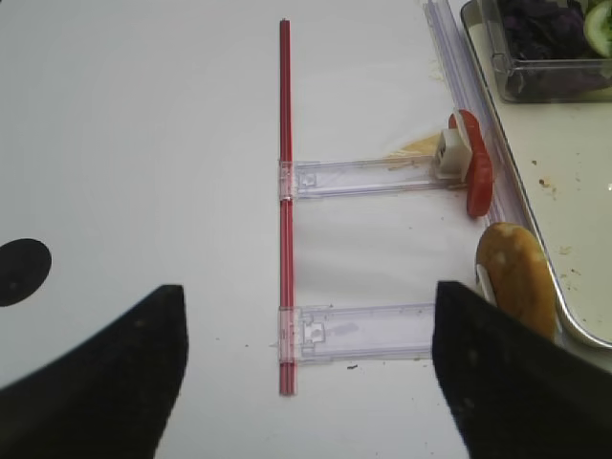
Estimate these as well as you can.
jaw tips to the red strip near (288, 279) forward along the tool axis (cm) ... 21.2
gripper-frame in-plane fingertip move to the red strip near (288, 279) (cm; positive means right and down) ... [-1.3, 11.2]
